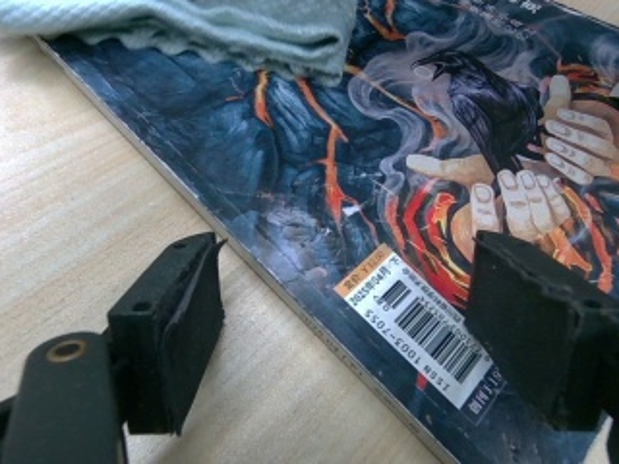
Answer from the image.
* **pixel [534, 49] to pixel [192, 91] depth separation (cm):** 3.5
